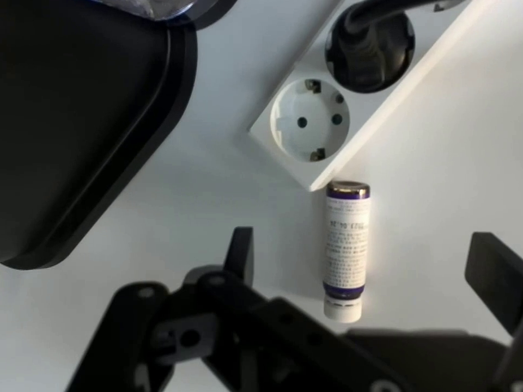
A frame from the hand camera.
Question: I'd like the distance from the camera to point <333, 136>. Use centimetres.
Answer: approx. 20.2 centimetres

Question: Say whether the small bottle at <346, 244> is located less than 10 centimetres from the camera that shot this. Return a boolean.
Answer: false

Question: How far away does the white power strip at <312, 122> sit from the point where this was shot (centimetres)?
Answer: approx. 20.6 centimetres

